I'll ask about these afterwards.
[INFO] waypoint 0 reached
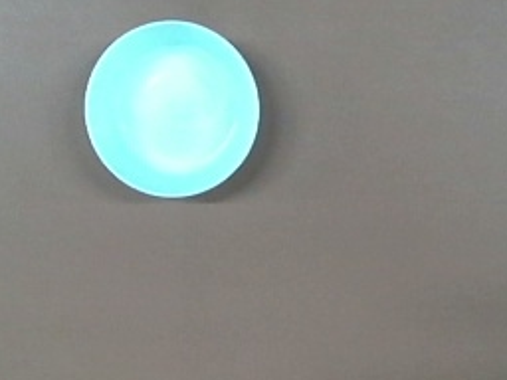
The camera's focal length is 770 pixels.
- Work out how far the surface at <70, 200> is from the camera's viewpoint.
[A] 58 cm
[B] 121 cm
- A
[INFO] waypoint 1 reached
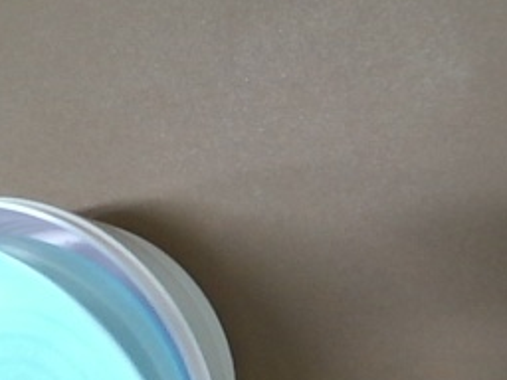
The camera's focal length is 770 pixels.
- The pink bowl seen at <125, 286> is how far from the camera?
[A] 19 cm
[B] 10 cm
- A
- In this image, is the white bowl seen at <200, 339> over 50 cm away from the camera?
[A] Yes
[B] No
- B
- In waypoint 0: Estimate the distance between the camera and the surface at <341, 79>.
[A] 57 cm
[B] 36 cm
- A
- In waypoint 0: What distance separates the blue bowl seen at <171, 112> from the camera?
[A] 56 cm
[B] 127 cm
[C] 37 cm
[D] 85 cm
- A
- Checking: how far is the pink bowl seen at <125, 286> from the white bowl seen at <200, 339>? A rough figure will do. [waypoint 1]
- 3 cm
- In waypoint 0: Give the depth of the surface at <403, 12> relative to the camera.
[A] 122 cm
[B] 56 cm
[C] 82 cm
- B
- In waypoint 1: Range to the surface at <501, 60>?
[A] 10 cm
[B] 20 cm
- B
